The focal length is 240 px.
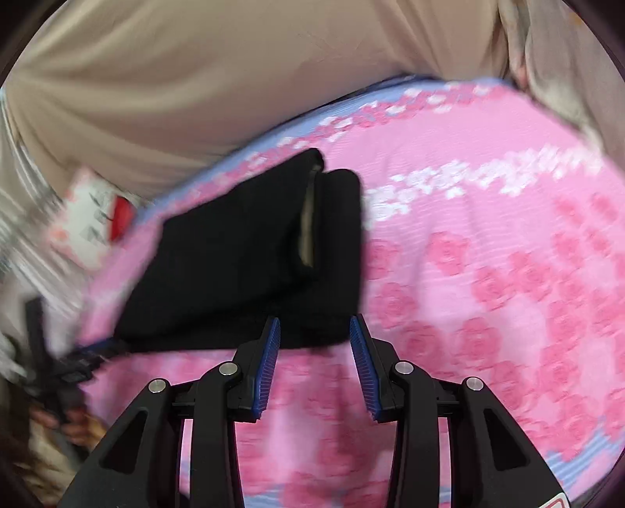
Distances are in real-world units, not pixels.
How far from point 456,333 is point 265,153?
0.51 metres

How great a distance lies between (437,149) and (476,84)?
1.146 feet

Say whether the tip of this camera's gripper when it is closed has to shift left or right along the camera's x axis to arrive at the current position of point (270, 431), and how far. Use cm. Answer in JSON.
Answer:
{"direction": "left", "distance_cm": 2.9}

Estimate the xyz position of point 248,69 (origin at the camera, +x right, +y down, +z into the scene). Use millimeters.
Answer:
(-132, -385, 356)

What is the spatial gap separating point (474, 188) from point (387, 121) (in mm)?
248

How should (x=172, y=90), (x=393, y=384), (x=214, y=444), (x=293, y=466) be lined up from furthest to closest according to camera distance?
(x=172, y=90), (x=293, y=466), (x=393, y=384), (x=214, y=444)

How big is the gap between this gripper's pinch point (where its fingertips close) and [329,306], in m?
0.03

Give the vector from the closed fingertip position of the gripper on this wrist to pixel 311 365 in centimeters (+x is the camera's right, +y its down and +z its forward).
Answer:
(-0.3, 3.0, 1.4)

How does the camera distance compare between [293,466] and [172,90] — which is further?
[172,90]

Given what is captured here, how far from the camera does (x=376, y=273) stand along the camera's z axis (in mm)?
167

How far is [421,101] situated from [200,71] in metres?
0.45

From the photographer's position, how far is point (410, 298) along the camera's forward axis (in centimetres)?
14.3

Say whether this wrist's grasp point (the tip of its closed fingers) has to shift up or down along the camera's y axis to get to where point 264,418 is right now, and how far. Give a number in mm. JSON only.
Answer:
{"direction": "down", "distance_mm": 66}

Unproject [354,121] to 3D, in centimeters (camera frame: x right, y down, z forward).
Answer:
(7.7, -26.5, 39.9)

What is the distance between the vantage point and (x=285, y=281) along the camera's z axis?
0.17m

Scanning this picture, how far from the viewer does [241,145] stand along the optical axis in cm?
57.8

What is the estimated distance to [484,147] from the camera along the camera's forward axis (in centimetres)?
20.1

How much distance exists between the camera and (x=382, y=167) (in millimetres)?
250

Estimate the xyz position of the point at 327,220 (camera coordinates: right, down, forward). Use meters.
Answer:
(0.011, -0.032, 0.192)

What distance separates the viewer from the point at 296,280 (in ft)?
0.55

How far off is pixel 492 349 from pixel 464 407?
0.06 meters

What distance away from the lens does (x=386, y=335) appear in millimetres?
135

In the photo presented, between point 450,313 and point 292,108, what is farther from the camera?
point 292,108

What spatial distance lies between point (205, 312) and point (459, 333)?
0.624 feet

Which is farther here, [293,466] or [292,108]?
[292,108]

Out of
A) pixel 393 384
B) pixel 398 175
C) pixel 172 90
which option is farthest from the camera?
pixel 172 90

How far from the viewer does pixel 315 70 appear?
0.38 meters
